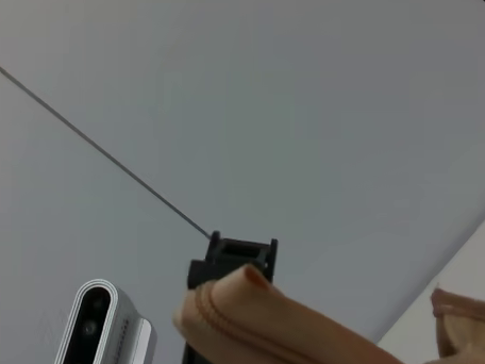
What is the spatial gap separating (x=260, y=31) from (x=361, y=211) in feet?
0.765

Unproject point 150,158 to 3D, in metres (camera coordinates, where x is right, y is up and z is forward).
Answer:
(-0.102, 0.027, 0.712)

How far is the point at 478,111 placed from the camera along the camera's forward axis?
749 mm

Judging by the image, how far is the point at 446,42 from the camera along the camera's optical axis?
0.737m

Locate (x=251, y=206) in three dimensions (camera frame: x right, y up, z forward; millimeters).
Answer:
(10, -28, 731)

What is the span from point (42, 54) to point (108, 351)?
490mm

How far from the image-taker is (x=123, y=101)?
703 mm

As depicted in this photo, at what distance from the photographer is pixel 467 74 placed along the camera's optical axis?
74.3cm

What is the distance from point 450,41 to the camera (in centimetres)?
73.7

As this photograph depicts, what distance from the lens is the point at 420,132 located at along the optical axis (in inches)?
29.30

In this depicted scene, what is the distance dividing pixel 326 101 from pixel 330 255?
0.575ft

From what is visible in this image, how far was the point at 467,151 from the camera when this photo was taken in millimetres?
753

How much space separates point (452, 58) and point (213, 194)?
12.12 inches

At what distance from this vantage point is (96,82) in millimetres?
697

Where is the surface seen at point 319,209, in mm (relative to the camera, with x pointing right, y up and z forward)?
(88, -32, 741)

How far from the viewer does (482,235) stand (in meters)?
0.728

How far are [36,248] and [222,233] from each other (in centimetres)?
20.8

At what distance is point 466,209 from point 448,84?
0.473 feet
